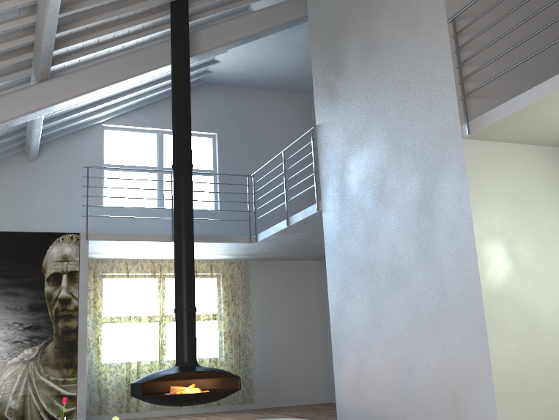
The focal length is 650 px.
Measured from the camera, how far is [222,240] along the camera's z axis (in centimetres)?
959

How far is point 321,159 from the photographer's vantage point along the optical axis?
7766 millimetres

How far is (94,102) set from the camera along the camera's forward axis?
10037 mm

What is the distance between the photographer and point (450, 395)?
539cm

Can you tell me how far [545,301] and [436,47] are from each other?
233cm

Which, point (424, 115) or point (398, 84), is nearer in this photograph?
point (424, 115)

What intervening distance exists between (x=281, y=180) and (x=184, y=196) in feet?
16.3

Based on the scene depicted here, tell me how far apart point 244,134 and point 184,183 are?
486 centimetres

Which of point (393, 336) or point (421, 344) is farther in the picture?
point (393, 336)

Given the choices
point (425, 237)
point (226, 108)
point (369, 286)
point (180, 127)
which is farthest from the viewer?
point (226, 108)

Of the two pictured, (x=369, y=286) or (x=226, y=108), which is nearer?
(x=369, y=286)

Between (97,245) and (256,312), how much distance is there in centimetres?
330

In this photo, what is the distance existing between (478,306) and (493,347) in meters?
0.32

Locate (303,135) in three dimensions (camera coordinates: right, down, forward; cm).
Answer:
(30, -95, 821)

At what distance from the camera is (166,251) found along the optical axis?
10094mm

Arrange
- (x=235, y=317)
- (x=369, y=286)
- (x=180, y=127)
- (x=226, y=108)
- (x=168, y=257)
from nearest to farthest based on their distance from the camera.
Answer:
(x=369, y=286)
(x=180, y=127)
(x=168, y=257)
(x=226, y=108)
(x=235, y=317)

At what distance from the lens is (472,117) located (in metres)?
5.44

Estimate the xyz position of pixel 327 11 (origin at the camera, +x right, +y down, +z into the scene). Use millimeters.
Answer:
(577, -2373, 7725)

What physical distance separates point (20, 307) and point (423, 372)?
5282mm

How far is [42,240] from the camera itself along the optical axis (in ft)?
28.3

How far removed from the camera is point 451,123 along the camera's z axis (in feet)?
18.0

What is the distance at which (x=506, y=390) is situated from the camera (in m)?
4.96

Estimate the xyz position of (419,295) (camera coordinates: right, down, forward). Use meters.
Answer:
(1.25, 0.76, 5.84)
